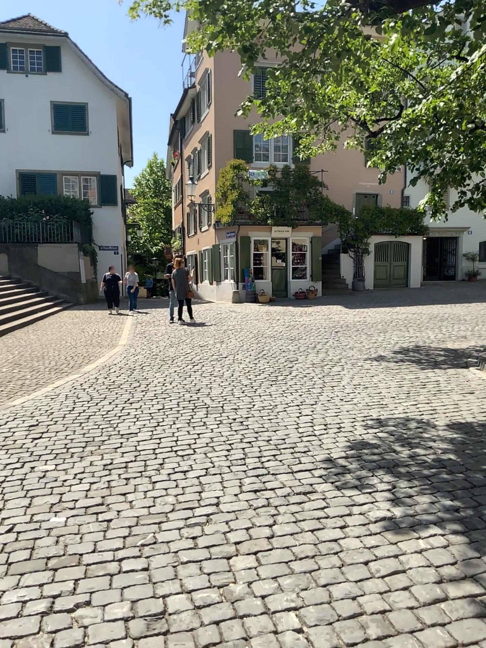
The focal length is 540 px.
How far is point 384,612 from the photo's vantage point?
7.97ft

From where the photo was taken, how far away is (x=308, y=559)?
2859mm

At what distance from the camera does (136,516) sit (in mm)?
3402

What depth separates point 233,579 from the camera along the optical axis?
2695 mm

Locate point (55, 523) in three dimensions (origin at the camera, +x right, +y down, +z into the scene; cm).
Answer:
(-116, 124, 331)

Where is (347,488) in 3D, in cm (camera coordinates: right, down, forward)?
(71, 115, 371)

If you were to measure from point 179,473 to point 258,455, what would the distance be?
2.13 ft

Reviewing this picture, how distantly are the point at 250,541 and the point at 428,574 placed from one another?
0.95m

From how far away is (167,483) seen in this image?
153 inches

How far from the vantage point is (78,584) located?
2684 mm

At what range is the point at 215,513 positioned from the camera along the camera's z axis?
3.40m

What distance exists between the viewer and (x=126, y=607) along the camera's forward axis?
8.22 feet

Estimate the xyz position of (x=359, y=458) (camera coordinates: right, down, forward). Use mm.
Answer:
(894, 1054, 4172)

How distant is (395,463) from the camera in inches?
160
